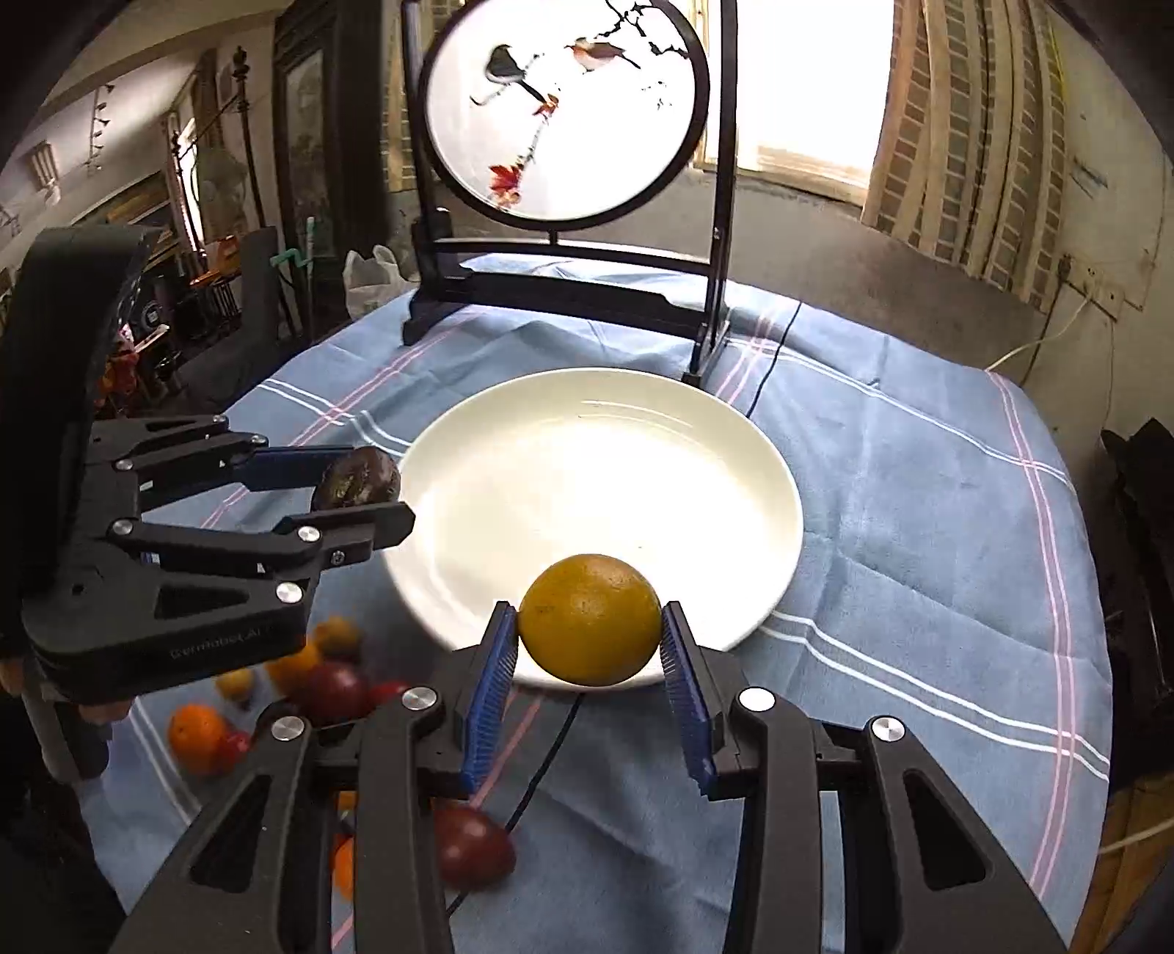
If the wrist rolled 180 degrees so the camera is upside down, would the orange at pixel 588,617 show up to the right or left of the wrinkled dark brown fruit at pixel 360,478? left
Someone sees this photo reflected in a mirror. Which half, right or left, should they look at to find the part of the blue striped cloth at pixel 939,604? left
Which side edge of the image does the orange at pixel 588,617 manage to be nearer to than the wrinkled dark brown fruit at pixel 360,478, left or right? right
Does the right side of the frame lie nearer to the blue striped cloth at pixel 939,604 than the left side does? yes
